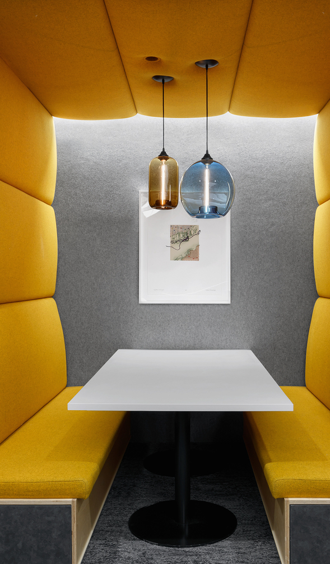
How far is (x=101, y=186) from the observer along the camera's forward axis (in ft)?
11.5

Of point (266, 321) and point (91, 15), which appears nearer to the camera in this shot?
point (91, 15)

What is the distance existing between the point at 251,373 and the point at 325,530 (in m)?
0.82

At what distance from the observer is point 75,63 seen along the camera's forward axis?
8.08 feet

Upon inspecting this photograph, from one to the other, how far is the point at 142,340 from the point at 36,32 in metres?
2.12

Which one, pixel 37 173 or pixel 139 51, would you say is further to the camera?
pixel 37 173

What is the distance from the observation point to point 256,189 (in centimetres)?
347

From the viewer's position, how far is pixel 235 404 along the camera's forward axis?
6.10 ft

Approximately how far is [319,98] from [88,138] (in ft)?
5.45

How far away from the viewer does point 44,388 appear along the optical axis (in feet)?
9.51

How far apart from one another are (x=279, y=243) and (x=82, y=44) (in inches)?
76.7

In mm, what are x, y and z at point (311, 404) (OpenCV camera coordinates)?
(907, 758, 2850)

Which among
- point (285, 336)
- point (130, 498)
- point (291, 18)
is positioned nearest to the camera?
point (291, 18)

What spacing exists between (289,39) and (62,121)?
6.14ft

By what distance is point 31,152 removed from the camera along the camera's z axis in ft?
9.38

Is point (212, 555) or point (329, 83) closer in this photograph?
point (212, 555)

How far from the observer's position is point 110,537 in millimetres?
2279

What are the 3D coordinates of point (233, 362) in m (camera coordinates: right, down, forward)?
(0.42, 0.49, 2.81)

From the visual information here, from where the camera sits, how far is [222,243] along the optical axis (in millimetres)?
3463

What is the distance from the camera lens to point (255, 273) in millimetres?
3464

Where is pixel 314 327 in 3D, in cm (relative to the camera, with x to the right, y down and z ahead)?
(102, 31, 316)

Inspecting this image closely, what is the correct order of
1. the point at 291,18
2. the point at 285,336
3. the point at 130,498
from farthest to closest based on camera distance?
1. the point at 285,336
2. the point at 130,498
3. the point at 291,18

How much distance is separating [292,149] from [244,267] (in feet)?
3.13
